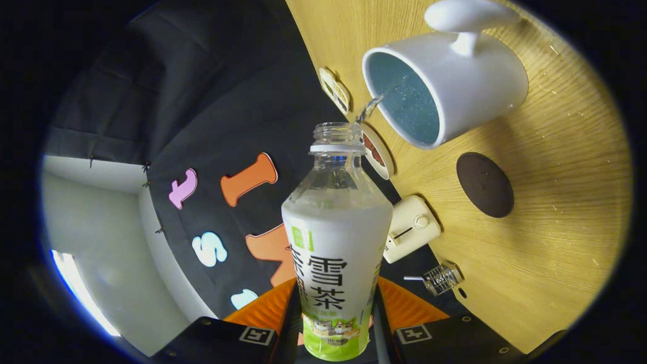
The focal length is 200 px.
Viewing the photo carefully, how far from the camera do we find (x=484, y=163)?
0.166m

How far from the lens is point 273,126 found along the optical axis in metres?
0.849

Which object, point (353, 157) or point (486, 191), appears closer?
point (353, 157)

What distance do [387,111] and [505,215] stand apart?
0.194 meters

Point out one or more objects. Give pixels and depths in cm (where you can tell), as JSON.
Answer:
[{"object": "cup", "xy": [450, 79], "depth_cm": 6.5}, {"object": "wooden table", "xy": [555, 210]}, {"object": "bottle", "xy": [337, 240], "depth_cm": 8.5}]

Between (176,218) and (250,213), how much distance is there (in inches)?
24.44

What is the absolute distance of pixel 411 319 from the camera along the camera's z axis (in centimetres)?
7.4

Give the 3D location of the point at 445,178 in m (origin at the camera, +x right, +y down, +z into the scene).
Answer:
(0.192, -0.008, 0.281)

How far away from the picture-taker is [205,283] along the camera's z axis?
0.919 m

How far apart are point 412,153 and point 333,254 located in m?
0.320

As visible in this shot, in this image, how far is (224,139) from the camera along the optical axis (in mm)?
919

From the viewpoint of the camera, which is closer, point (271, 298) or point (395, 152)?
point (271, 298)

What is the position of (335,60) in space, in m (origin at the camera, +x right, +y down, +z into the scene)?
(0.022, -0.345, 0.419)

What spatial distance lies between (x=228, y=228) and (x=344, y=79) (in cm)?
84.4

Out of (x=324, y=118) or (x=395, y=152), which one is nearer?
(x=395, y=152)

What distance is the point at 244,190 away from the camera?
2.797 ft

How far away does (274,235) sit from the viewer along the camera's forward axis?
0.787 metres

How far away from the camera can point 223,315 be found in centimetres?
89.2
